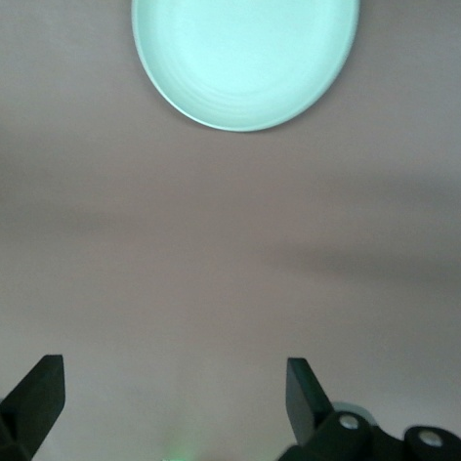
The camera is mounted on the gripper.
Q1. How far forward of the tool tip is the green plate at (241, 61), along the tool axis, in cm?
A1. 27.5

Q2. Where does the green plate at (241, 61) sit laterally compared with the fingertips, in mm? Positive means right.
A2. 55

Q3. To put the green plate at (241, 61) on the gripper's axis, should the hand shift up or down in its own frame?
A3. up

